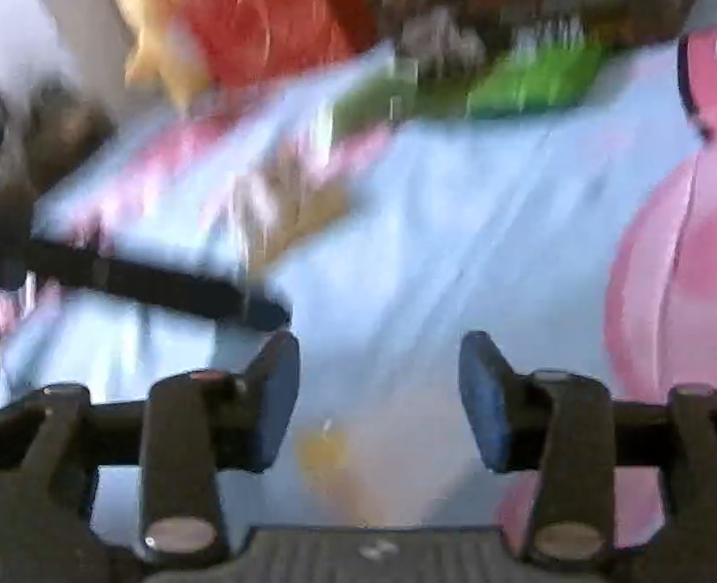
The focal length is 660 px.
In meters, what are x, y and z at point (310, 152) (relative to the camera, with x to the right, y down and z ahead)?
(-0.034, -0.096, 0.447)

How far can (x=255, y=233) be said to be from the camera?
0.35m

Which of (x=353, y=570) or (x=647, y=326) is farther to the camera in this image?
(x=647, y=326)

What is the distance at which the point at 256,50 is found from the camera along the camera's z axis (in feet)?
2.11

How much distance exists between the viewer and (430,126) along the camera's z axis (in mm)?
381

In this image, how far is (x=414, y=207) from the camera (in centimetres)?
31.7

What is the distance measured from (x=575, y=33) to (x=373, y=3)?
0.473ft

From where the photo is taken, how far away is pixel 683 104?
0.27 meters

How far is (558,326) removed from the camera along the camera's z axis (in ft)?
0.69

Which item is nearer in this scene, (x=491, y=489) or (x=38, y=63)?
(x=491, y=489)

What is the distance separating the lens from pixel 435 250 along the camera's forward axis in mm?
280

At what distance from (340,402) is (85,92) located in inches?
33.05

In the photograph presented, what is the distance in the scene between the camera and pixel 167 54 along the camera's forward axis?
0.73 m

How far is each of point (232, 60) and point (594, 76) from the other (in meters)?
0.45

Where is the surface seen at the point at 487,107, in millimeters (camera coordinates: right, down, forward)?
(69, -96, 334)

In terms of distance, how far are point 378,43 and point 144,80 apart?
0.32m

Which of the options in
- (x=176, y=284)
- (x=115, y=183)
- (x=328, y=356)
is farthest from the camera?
(x=115, y=183)

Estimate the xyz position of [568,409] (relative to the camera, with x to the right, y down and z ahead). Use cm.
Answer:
(3.0, 1.8, 9.1)

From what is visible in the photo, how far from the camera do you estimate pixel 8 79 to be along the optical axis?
1.03 metres

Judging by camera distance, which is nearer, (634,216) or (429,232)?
(634,216)

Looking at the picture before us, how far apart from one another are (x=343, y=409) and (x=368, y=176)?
17.4 cm

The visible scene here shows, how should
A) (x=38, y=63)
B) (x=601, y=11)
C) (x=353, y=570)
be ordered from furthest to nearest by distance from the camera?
(x=38, y=63), (x=601, y=11), (x=353, y=570)

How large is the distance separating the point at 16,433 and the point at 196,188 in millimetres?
445
